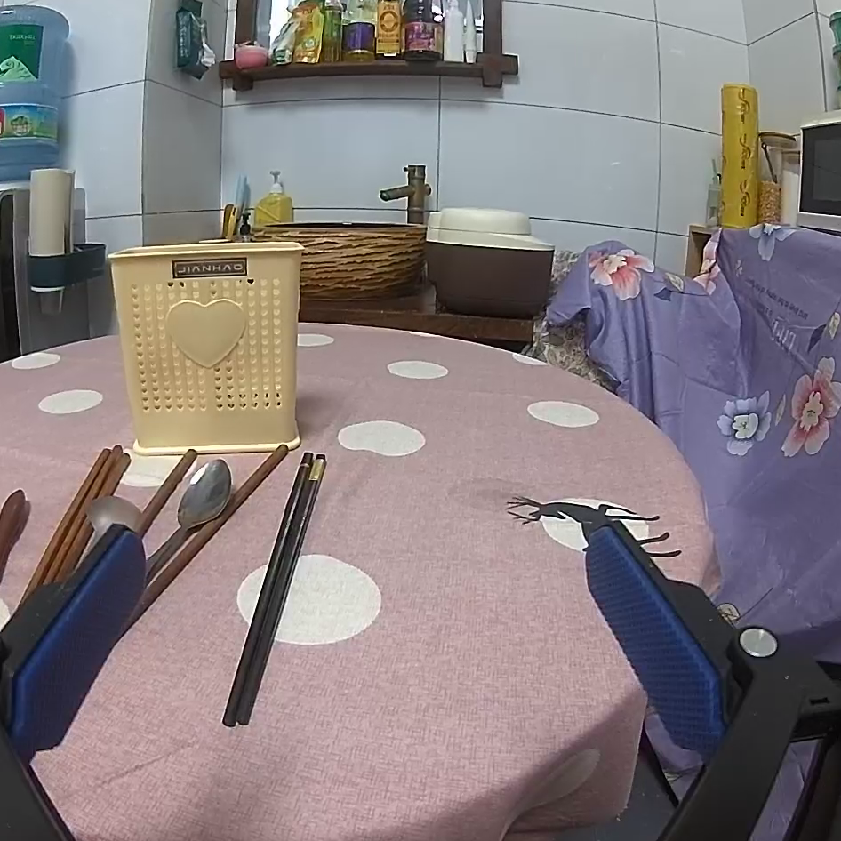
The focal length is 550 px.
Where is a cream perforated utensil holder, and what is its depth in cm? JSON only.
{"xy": [207, 316], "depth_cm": 37.8}
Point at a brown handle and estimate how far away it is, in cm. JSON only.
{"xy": [14, 509], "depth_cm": 29.0}
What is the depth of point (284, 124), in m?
1.35
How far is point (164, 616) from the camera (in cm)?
23.3
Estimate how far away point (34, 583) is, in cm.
23.6
